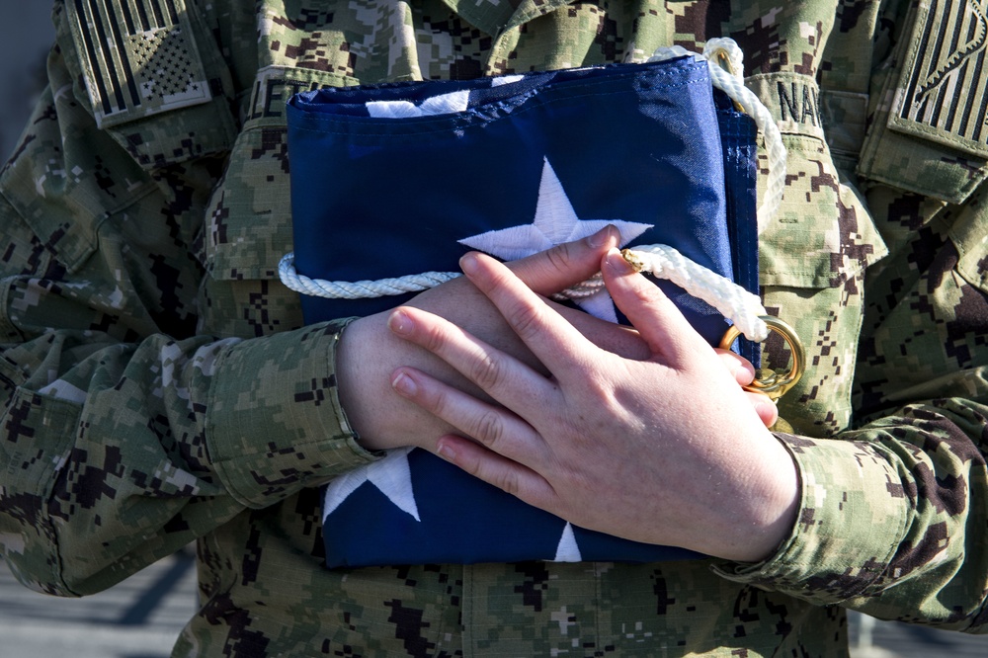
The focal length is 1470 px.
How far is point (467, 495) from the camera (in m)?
0.589
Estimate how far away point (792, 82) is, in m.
0.640
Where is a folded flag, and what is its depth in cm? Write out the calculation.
Position in the image: (505, 208)
Endpoints: (339, 564), (604, 66)
Apparent size = sqrt((604 - 339)^2 + (564 - 66)^2) = 564 px
Actual size: about 22.5 cm
Depth = focal length * actual size / apparent size = 1470 * 22.5 / 564 = 58.6 cm
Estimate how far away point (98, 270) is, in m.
0.678
